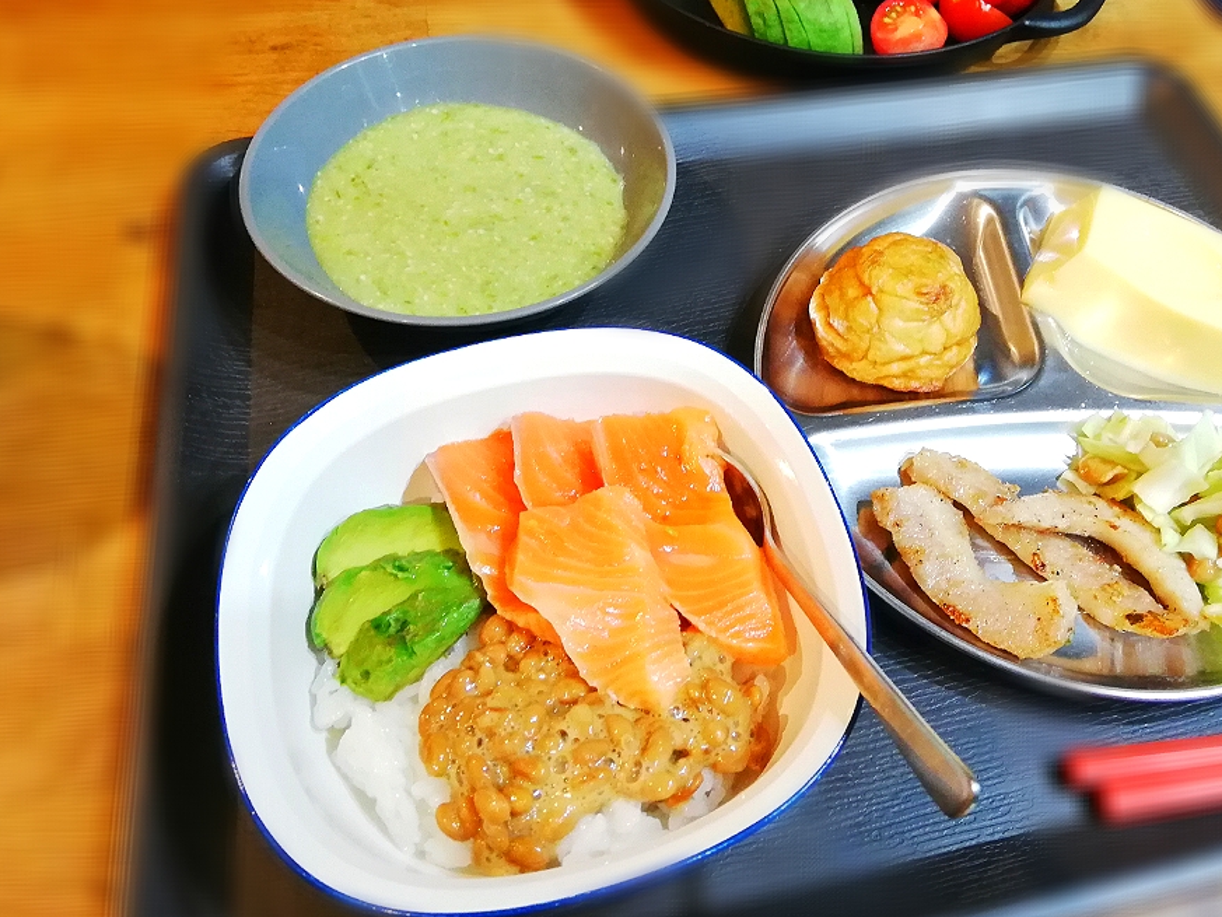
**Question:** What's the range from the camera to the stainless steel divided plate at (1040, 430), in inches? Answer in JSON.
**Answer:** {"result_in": 17}

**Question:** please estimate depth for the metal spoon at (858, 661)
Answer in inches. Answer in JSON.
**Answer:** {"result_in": 13}

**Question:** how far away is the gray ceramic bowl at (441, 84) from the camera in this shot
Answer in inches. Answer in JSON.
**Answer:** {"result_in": 18}

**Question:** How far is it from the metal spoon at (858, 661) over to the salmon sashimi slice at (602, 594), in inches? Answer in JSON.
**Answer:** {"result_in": 3}

